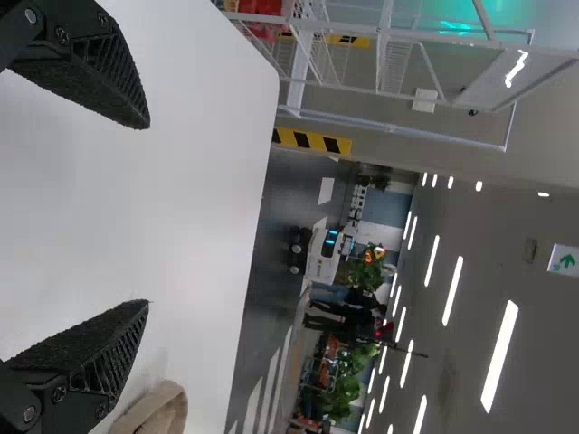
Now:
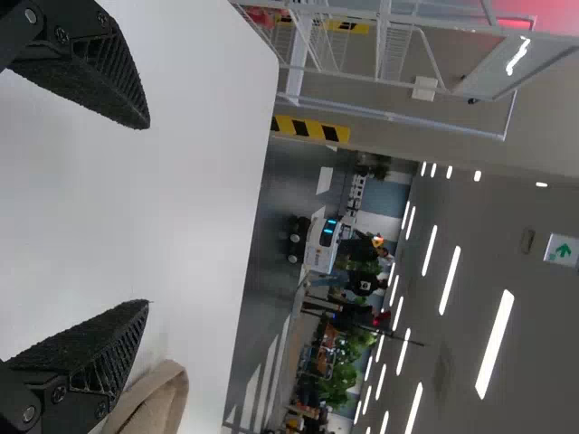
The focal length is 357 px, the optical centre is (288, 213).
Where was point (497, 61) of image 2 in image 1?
[496, 73]
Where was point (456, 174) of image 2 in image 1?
[457, 185]
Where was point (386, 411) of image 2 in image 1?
[390, 425]
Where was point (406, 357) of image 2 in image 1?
[410, 369]
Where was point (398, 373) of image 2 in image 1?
[402, 386]
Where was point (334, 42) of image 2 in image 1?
[335, 55]
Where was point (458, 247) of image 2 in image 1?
[460, 257]
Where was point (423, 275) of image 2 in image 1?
[426, 285]
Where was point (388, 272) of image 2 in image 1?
[390, 283]
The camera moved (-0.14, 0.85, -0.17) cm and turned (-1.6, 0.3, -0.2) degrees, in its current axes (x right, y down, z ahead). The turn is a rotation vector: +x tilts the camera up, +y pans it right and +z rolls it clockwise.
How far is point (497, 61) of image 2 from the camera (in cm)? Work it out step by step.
Match in image 1: (496, 73)
Lens distortion: small
Corrected for the turn = (496, 73) rotated by (1.6, -0.3, 0.2) degrees = (496, 63)
Parallax in y = 63 - 61 = 2 px, too small to triangulate
Estimated depth: about 114.0 cm
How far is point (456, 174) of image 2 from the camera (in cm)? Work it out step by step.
Match in image 1: (457, 185)
Lens distortion: small
Corrected for the turn = (457, 185) rotated by (1.6, -0.3, 0.2) degrees = (455, 176)
Parallax in y = 176 - 174 = 2 px, too small to triangulate
Estimated depth: about 731.9 cm
